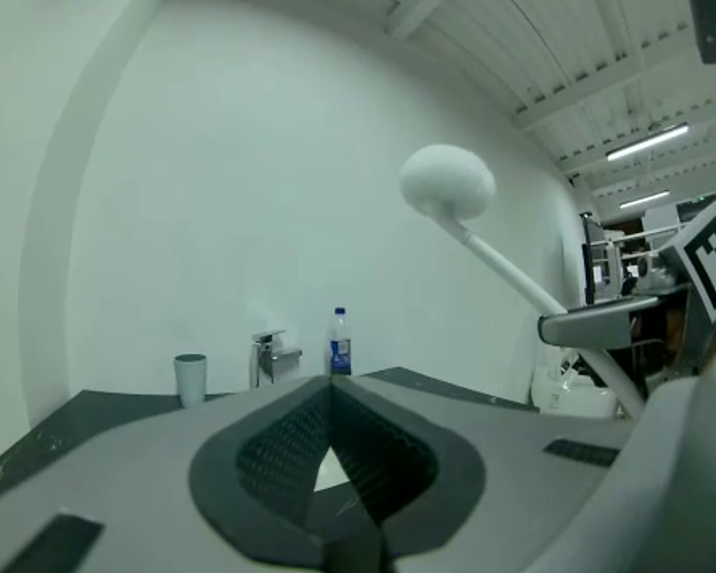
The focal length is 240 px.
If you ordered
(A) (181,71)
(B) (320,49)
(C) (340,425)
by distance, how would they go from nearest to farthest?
(C) (340,425)
(A) (181,71)
(B) (320,49)

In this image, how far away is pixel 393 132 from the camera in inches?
43.25

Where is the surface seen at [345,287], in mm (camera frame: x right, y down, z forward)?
(-49, 4, 927)

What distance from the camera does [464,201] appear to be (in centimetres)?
27.3

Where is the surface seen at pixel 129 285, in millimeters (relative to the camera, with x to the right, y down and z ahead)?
(-642, 16, 517)

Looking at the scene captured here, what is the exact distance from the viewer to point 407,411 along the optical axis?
7.8 centimetres

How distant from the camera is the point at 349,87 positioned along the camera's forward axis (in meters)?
0.95

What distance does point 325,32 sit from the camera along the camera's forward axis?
87.8 centimetres

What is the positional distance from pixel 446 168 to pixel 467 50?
229.9 centimetres

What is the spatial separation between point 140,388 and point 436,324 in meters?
1.24

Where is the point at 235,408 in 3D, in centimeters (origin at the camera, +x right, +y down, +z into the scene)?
(-4.1, 4.3, 7.4)

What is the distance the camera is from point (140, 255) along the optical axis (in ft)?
1.75

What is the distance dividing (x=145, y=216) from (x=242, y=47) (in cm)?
81.4

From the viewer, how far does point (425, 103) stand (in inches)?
50.41

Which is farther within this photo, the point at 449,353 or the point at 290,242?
the point at 449,353

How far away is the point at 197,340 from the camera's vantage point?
2.104 ft

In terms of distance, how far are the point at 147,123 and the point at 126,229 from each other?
14.37 inches

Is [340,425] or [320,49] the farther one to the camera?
[320,49]

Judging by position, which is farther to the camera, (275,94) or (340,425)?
(275,94)

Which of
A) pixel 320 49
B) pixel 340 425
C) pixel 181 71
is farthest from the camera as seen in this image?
pixel 320 49

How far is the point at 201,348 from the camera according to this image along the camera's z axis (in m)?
0.65

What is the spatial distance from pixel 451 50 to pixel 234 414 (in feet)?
8.25

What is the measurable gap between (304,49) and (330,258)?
1021 millimetres
